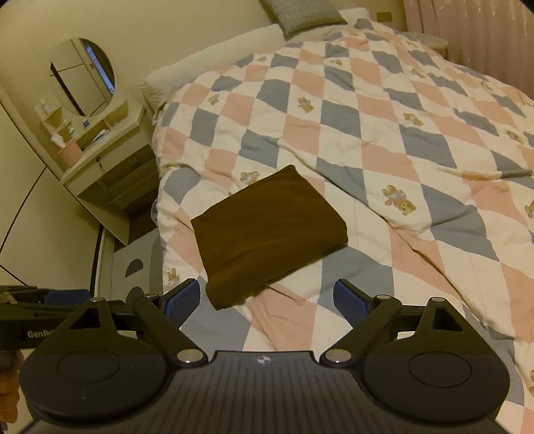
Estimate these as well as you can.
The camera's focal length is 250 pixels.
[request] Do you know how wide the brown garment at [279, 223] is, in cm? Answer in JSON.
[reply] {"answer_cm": 26.4}
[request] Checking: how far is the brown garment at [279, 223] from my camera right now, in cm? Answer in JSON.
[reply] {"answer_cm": 46.3}
